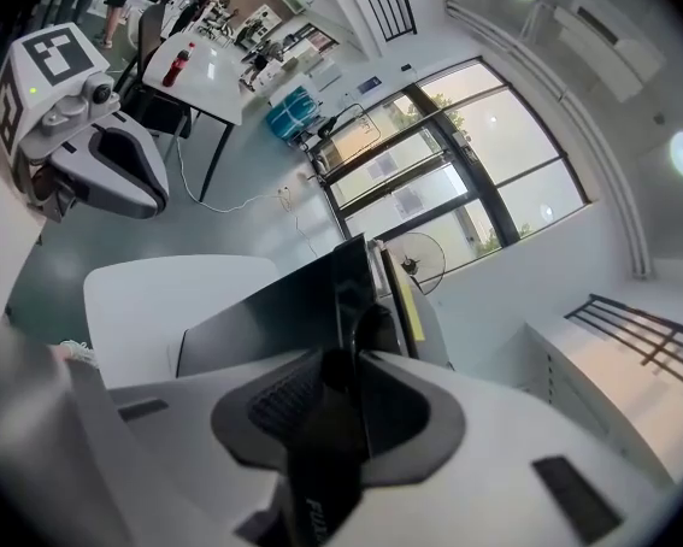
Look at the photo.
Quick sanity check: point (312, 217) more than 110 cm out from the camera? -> Yep.
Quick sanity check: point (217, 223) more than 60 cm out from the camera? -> Yep.
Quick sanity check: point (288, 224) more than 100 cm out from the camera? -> Yep.
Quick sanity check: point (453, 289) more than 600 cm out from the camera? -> Nope.
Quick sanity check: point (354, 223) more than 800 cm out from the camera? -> Nope.
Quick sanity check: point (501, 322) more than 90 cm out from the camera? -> Yep.
